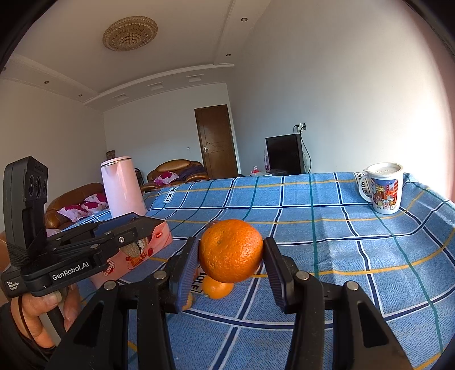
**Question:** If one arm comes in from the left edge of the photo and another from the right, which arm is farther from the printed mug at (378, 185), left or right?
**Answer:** Left

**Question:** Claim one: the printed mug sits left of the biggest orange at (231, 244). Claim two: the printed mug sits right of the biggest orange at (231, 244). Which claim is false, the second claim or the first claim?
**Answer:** The first claim

